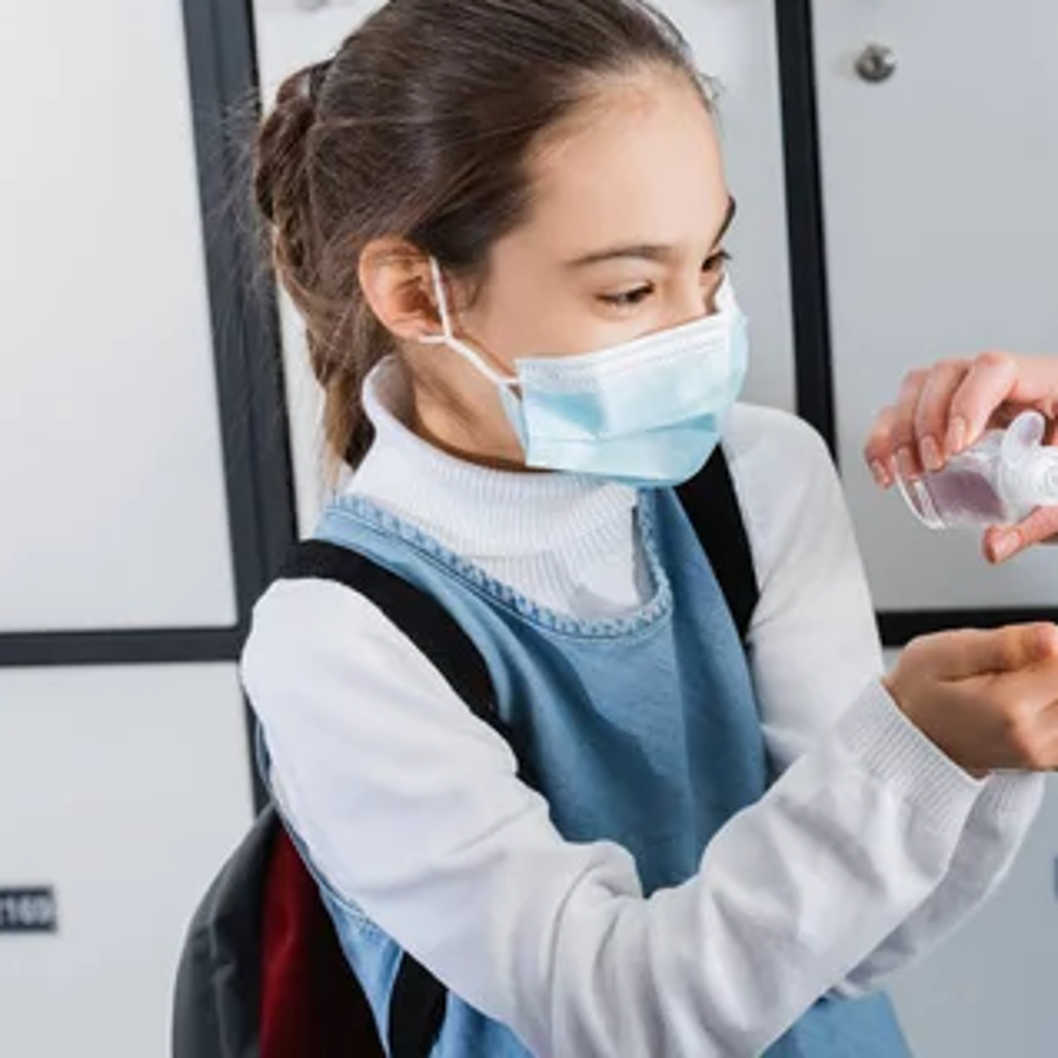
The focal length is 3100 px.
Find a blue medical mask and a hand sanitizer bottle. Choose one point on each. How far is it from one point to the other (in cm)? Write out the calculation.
Blue medical mask: pixel (620, 397), depth ≈ 123.4 cm
Hand sanitizer bottle: pixel (993, 480), depth ≈ 118.4 cm
Offset in the image plane ≈ 15.0 cm
Depth offset = 123.4 - 118.4 = 5.0 cm
Distance = √(offset in the image plane² + depth offset²) = √(15.0² + 5.0²) = 15.8 cm
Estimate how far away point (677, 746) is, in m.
1.26
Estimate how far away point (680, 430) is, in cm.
125.6
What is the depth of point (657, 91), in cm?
126.3
